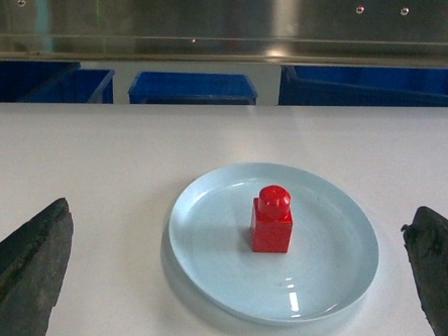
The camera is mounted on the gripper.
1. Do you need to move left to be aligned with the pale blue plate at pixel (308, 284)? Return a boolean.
False
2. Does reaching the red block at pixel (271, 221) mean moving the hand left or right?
For the red block at pixel (271, 221), it's right.
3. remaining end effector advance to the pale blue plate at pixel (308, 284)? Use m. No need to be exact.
Approximately 0.14 m.
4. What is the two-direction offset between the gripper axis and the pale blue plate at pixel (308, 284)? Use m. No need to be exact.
It's 0.07 m right and 0.20 m down in the gripper's frame.
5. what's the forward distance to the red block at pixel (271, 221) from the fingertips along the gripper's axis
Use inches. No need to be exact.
About 7 in.
